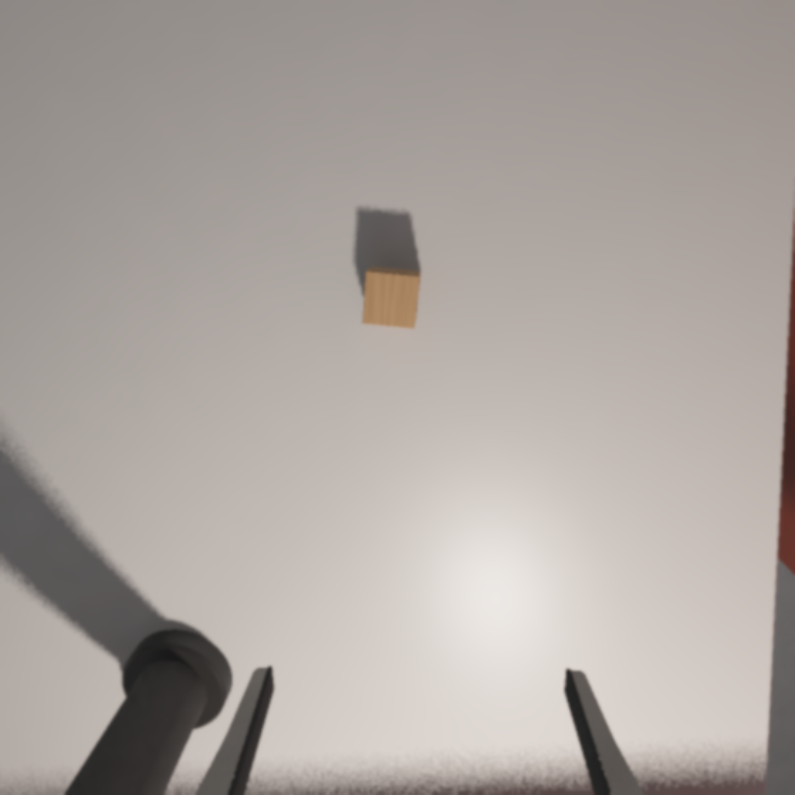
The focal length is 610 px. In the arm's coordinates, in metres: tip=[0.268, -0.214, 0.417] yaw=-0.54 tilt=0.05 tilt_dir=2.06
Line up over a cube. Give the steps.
Cube: at (391, 297)
Where the gripper would land: (436, 346)
Error right in the picture ≈ -0.029 m
Error up in the picture ≈ 0.039 m
Picture right, in the arm's axes = (cos(yaw), sin(yaw)) = (cos(-0.54), sin(-0.54)) = (0.858, -0.514)
Picture up, in the arm's axes = (-sin(yaw), cos(yaw)) = (0.514, 0.858)
Move = error right * picture right + error up * picture up = -0.029 * (0.858, -0.514) + 0.039 * (0.514, 0.858) = (-0.005, 0.048) m
Target = tip + move = (0.268, -0.214) + (-0.005, 0.048) = (0.263, -0.166) m
Length of the move = sqrt((-0.005)^2 + 0.048^2) = 0.048 m
Lined up before moving (within 0.02 m)? 0.048 >= 0.02, so no
